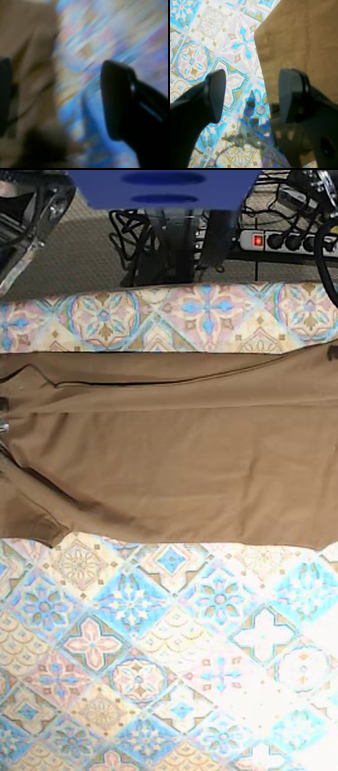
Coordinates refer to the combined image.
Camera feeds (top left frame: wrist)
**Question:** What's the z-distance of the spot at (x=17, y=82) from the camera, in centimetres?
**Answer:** 16.0 centimetres.

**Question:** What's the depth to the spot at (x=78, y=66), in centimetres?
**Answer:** 19.2 centimetres.

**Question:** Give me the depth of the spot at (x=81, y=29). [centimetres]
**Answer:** 19.9 centimetres.

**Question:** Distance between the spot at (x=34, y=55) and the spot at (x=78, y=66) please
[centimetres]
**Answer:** 4.7 centimetres.

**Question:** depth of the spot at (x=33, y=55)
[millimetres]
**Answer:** 169 millimetres.

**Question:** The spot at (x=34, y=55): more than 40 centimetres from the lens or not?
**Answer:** No.

